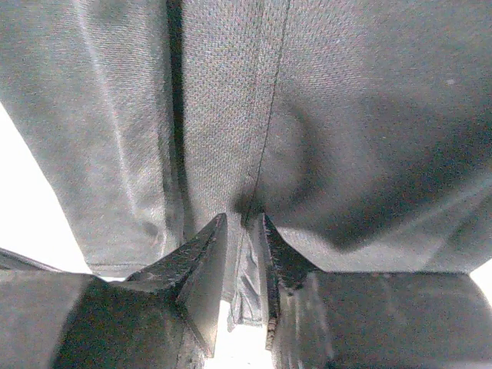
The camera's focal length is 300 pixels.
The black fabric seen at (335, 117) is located 70 mm from the end effector's fingertips.
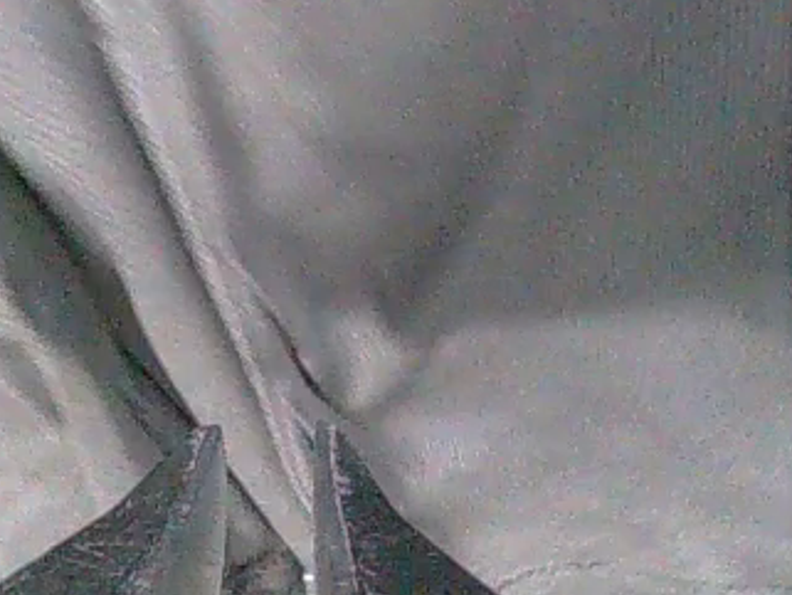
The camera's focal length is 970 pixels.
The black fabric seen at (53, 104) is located 61 mm from the end effector's fingertips.
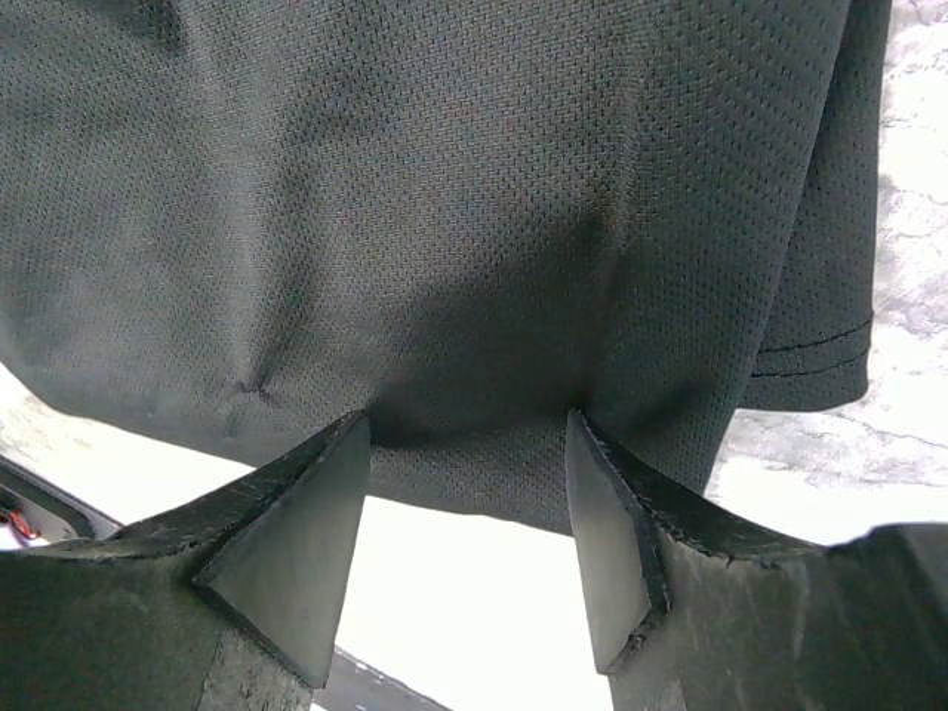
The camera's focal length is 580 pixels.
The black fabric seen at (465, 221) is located 57 mm from the end effector's fingertips.
